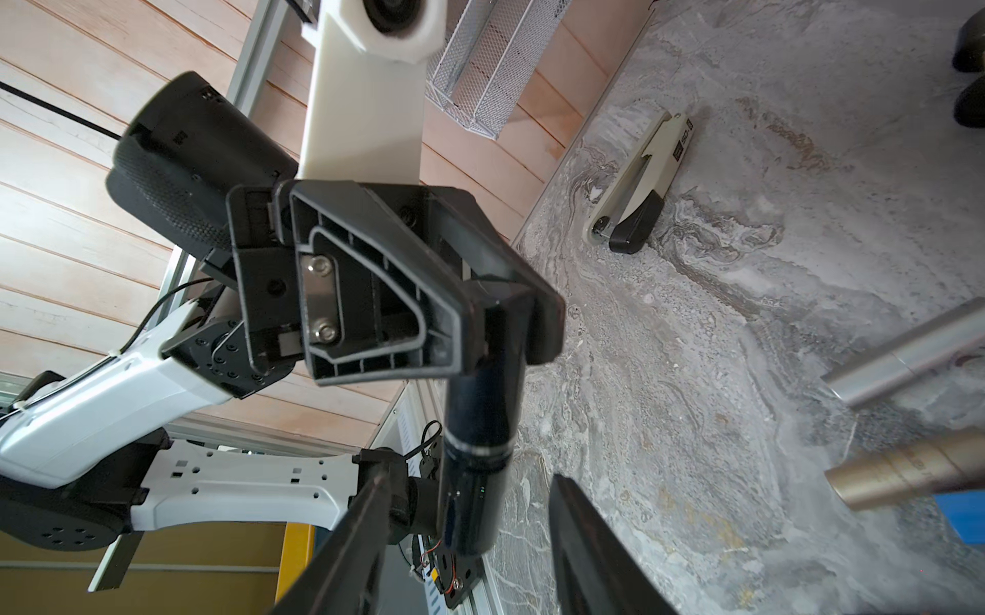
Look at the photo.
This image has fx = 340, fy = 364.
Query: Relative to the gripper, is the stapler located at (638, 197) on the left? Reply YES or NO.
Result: NO.
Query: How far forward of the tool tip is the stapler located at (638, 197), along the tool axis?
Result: 31.2cm.
